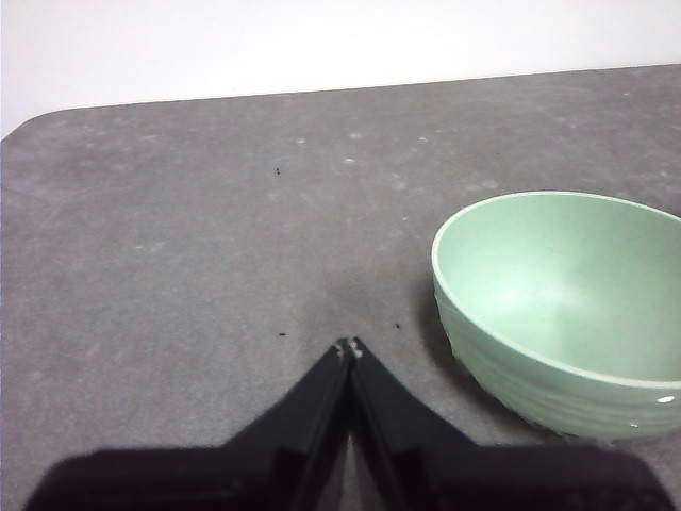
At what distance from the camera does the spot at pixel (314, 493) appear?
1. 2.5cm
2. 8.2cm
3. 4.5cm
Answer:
2
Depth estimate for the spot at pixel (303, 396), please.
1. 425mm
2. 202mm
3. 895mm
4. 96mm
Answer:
4
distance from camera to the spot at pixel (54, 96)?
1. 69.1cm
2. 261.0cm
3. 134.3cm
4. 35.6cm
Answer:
1
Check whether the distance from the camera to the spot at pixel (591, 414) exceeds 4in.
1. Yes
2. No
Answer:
1
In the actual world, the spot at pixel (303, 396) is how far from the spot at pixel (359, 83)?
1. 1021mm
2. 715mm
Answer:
2
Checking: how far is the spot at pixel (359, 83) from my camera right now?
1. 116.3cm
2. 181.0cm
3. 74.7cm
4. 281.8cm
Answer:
3
